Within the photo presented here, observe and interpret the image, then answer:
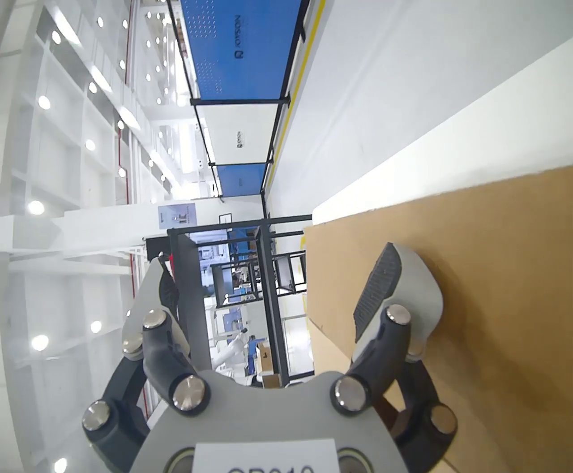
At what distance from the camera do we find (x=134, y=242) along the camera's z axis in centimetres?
364.9

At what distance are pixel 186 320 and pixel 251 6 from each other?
7.243 feet

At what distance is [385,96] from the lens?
107.4 centimetres

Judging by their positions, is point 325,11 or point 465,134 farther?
point 325,11

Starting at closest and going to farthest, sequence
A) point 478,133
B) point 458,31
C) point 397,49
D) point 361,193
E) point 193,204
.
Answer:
point 478,133 < point 361,193 < point 458,31 < point 397,49 < point 193,204

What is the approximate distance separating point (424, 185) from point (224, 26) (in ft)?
7.259

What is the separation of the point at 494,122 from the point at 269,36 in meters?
2.302

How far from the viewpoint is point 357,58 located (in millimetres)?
1253

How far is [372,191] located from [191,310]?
2.487 ft

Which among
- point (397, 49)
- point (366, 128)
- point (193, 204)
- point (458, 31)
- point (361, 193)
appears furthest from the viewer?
point (193, 204)

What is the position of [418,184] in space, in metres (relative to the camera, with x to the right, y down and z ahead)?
(0.181, -0.069, 0.281)

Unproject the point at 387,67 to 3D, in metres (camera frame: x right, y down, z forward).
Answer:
(0.535, -0.855, 1.035)

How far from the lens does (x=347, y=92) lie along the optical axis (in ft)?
4.651

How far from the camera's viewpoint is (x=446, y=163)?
237mm

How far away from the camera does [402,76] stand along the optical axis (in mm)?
945

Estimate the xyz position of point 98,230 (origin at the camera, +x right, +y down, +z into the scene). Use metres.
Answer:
(-3.076, -0.125, 3.556)

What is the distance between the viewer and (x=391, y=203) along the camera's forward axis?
1.106 feet

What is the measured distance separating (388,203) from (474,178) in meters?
0.139

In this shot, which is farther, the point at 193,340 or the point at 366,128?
the point at 366,128

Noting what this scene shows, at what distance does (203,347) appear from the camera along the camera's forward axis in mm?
902

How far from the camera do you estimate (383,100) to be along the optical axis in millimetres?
1092

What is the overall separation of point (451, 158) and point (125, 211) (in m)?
4.427

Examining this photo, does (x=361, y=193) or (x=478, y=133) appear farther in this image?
(x=361, y=193)
